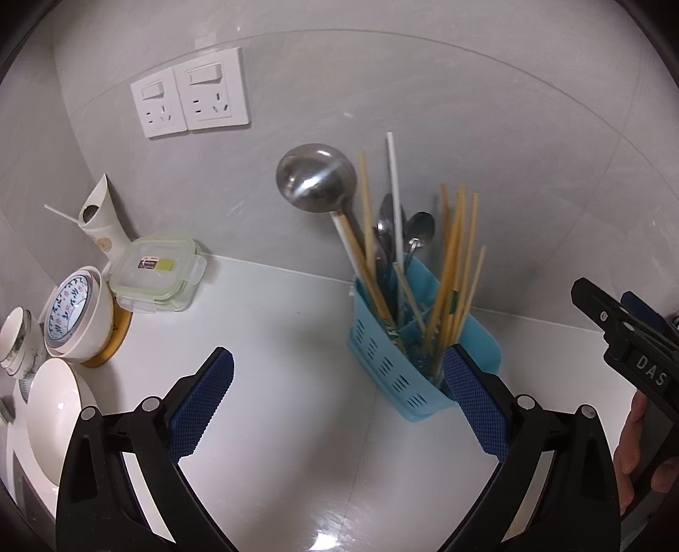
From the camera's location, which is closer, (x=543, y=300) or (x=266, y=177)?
(x=266, y=177)

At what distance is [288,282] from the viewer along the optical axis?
40.8 cm

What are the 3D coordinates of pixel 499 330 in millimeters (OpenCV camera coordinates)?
(263, 83, 356)

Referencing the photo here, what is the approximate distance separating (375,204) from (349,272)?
0.451ft

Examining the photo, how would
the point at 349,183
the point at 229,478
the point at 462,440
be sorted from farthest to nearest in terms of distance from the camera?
the point at 462,440, the point at 229,478, the point at 349,183

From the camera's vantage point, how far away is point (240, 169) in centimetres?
27.7

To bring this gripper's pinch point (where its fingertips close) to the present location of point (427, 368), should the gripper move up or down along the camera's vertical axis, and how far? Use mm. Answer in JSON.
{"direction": "down", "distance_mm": 60}

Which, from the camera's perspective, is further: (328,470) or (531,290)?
(531,290)

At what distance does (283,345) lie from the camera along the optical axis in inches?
13.62

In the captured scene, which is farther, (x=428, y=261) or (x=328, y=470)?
(x=428, y=261)

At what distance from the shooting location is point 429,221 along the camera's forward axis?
0.237m

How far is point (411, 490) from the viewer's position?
22.9 centimetres

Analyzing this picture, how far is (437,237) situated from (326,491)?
1.092 ft

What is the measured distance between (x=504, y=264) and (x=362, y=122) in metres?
0.250

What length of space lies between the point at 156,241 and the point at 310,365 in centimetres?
34.0

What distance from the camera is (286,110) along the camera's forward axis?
0.689 ft

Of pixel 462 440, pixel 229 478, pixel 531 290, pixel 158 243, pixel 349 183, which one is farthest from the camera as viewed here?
pixel 158 243

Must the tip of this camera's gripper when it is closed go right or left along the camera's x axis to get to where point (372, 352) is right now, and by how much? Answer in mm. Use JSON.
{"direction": "right", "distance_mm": 40}

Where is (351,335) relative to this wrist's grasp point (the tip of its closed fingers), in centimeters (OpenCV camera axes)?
(2.0, 3.8, 20.2)

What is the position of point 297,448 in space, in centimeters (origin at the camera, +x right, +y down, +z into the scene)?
(-4.7, 20.3, 26.4)

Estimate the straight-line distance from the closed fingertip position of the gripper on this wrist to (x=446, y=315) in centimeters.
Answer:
14.8

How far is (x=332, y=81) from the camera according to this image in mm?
180

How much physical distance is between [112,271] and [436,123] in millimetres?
521

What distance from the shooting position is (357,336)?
30.6 cm

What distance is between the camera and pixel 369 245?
22.4cm

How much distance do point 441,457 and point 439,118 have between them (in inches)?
14.70

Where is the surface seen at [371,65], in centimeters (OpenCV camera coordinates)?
(2.9, -17.6, 16.1)
